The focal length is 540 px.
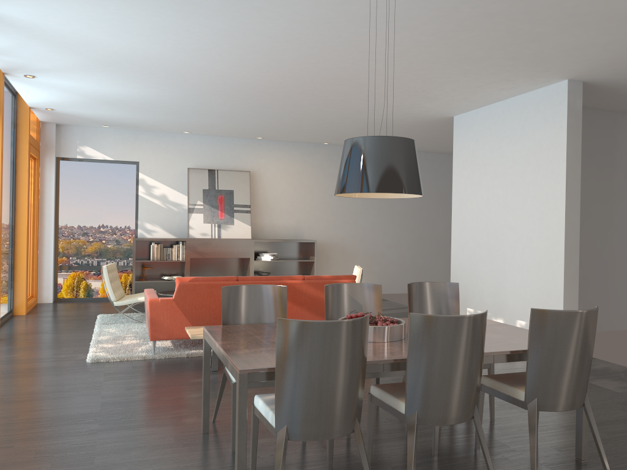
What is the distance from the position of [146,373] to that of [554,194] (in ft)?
16.0

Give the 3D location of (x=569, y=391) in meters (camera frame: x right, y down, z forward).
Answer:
(1.43, 0.90, 3.04)

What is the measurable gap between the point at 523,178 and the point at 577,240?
1041 millimetres

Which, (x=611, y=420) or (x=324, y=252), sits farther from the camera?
(x=324, y=252)

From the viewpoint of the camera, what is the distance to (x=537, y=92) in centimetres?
665

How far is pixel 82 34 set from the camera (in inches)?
198

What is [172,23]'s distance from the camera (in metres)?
4.72

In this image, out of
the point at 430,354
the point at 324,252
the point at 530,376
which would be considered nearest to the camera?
the point at 430,354

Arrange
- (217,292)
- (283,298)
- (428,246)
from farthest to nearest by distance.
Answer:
(428,246) > (217,292) > (283,298)

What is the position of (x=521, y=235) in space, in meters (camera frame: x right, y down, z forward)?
(2.63, 0.06, 6.86)

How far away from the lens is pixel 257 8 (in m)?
4.36

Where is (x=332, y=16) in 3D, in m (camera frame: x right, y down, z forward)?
(0.15, -1.77, 4.49)

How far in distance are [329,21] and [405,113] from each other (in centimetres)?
377

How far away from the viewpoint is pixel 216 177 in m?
10.4

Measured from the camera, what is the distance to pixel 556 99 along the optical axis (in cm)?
635

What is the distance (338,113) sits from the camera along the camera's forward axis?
8256 mm

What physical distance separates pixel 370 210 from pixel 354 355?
9243mm

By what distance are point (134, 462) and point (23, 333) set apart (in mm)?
4500

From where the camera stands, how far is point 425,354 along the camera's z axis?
108 inches

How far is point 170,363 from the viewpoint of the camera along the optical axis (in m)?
5.48

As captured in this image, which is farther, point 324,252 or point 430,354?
point 324,252

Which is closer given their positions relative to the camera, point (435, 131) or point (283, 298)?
point (283, 298)

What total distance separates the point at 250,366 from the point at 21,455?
5.57 feet
